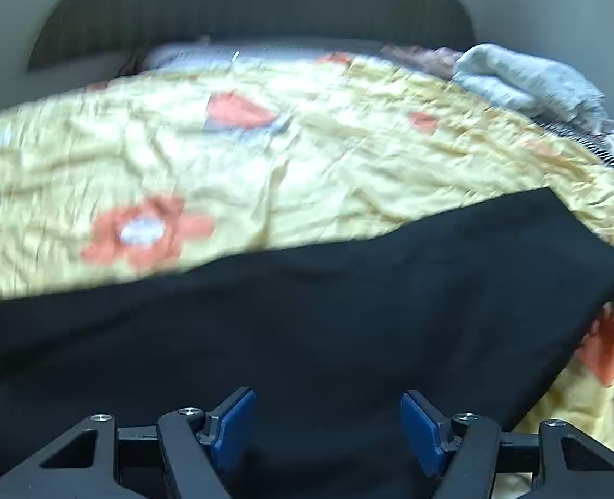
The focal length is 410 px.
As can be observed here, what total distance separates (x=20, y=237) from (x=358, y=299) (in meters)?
0.27

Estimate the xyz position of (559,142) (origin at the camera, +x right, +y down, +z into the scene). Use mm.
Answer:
(467, -218, 643)

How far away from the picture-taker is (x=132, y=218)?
298mm

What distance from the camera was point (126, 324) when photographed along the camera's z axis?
0.20 metres

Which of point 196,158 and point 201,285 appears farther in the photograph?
point 196,158

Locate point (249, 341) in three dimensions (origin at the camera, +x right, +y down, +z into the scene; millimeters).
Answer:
(-30, 47, 204)

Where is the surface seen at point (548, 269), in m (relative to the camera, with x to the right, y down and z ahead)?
(0.179, 0.010, 0.265)

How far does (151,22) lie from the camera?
1197mm

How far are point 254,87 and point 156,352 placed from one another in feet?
1.77

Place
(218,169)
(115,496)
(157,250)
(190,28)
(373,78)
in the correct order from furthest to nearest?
1. (190,28)
2. (373,78)
3. (218,169)
4. (157,250)
5. (115,496)

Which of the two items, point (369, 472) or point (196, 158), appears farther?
point (196, 158)

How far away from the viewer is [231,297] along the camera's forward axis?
0.744 feet

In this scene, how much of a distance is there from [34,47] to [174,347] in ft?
4.63

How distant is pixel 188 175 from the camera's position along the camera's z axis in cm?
35.7

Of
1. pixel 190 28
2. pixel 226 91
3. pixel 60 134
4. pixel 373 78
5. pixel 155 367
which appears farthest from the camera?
pixel 190 28

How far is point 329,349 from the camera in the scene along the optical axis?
0.668ft

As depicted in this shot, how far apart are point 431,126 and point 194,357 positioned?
48.3cm

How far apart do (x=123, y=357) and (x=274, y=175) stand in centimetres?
22.5

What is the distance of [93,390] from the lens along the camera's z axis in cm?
16.9

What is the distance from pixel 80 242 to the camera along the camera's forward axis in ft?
0.88

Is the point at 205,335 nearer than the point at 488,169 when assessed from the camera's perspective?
Yes

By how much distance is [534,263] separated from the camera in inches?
10.62

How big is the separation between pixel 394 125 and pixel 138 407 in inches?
18.74
